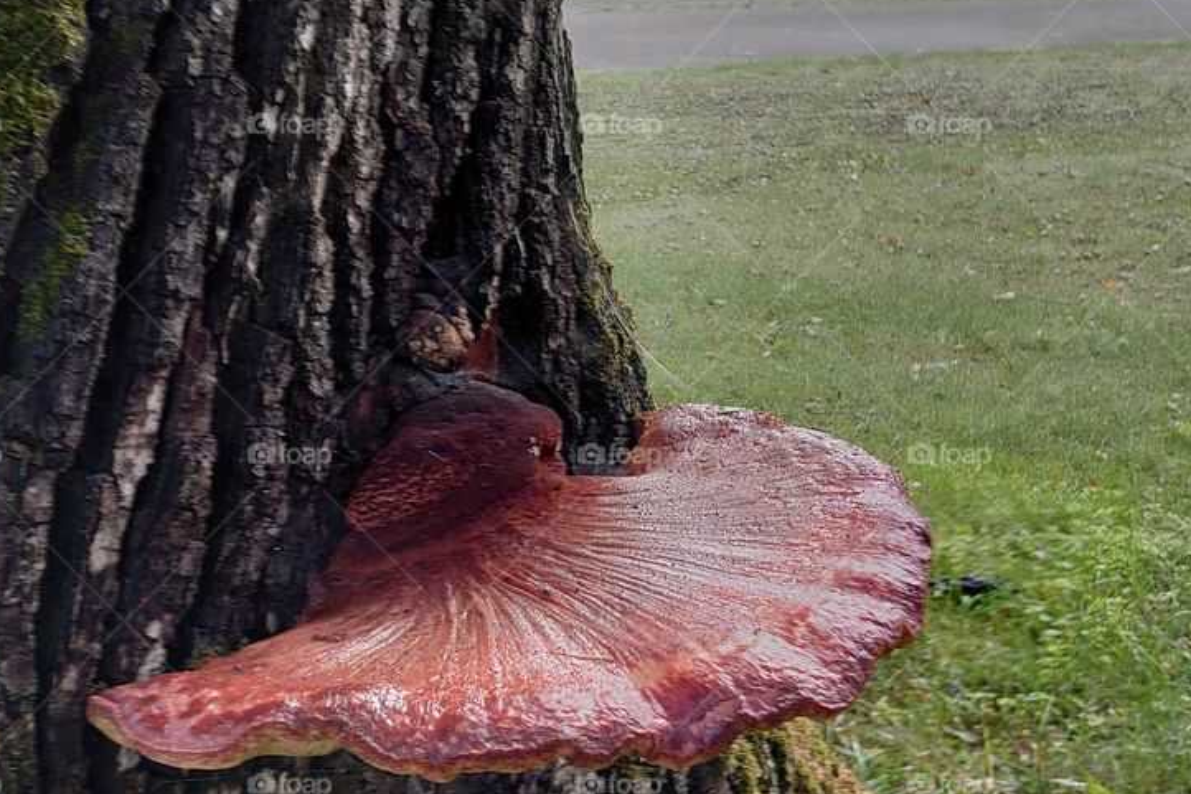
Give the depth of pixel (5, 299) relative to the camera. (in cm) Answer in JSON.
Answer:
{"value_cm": 50.9}
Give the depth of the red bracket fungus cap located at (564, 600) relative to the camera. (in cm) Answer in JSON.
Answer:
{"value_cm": 50.2}
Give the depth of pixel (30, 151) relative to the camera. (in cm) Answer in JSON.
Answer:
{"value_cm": 50.4}
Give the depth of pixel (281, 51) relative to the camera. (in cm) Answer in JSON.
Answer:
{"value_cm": 53.0}
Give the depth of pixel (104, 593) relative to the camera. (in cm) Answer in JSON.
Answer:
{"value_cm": 53.0}
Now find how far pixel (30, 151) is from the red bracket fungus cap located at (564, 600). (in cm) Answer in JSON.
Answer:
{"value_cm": 22.4}
